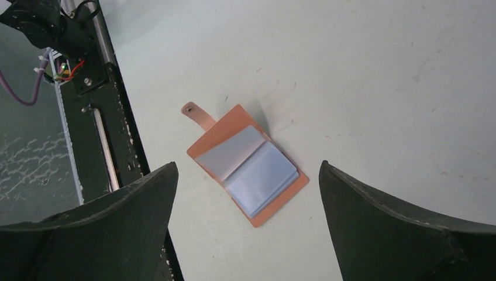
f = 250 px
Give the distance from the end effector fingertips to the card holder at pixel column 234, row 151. 8.9 inches
